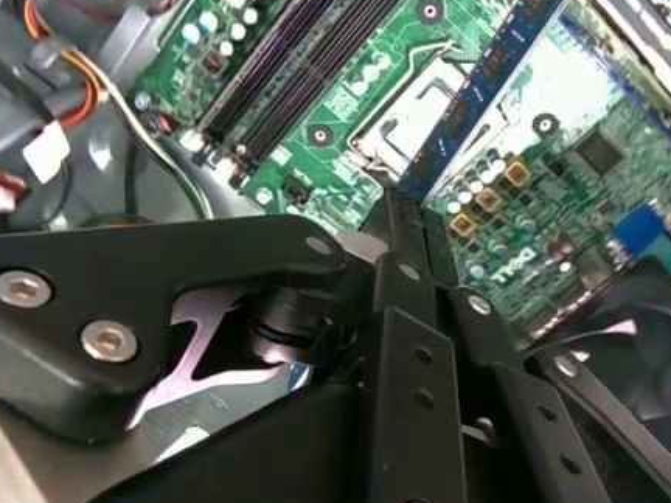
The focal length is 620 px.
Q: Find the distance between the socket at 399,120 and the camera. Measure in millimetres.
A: 287 millimetres or so.
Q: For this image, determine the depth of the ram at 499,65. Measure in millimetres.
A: Close to 177 millimetres.
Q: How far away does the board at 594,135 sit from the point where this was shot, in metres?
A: That's 0.286 metres.
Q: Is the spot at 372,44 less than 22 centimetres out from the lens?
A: no
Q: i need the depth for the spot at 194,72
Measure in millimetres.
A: Close to 289 millimetres.
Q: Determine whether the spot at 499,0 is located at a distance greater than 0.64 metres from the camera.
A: no
